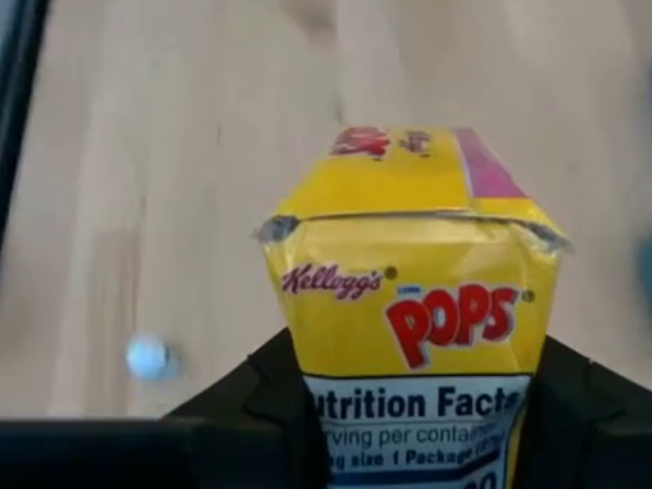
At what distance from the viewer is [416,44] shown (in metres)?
0.383

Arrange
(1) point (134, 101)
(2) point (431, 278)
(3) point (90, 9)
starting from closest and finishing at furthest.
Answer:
(2) point (431, 278)
(1) point (134, 101)
(3) point (90, 9)

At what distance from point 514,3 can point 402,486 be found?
16.62 inches

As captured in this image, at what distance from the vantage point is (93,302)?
0.326 meters

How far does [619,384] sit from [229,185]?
310mm

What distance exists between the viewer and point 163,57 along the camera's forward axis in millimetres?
392

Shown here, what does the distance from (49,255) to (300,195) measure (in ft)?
1.052

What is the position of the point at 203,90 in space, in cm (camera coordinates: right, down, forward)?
(-9.2, -11.7, 37.9)

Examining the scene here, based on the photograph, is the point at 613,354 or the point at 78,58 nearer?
the point at 613,354

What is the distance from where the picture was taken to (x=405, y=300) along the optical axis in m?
0.065

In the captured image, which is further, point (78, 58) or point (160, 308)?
point (78, 58)

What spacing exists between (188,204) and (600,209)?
0.284m

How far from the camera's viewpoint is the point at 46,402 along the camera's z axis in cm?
30.7

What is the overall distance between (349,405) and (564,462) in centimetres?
3.0

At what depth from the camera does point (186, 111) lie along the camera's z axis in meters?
0.373

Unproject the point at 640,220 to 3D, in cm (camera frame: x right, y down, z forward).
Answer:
(21.4, -1.7, 32.1)

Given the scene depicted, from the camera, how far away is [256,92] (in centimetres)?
37.6

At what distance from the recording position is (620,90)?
35.8cm

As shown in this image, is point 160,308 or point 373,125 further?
point 373,125

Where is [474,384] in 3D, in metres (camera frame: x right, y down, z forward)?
(0.021, 0.019, 0.067)

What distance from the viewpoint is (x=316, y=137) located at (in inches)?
14.12

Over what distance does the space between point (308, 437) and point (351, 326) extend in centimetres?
1.9

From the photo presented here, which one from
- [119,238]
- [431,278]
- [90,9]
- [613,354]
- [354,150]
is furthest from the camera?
[90,9]
